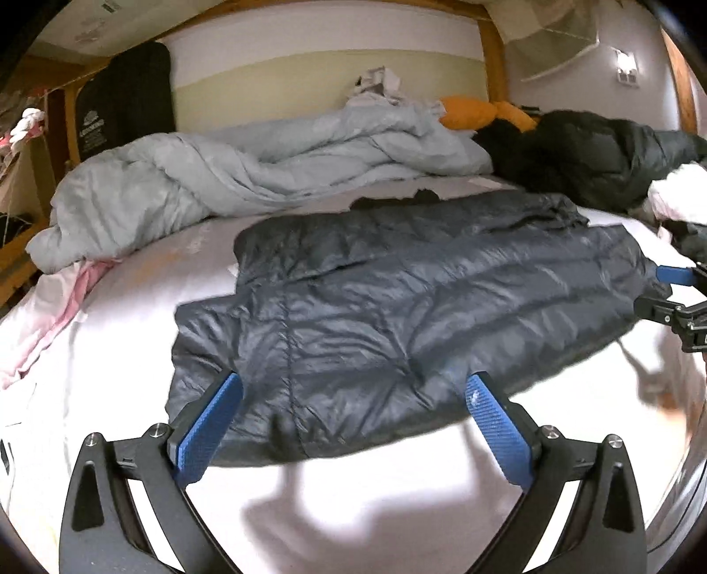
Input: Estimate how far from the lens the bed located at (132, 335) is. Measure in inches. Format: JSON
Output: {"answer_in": 10.5}
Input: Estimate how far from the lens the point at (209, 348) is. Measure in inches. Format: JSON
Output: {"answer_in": 6.8}
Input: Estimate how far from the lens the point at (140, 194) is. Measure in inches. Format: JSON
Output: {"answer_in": 20.7}
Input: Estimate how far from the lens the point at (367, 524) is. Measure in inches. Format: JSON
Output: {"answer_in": 4.1}
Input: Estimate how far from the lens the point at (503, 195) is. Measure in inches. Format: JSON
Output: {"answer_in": 14.9}
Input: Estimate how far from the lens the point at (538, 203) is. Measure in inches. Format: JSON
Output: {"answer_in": 13.1}
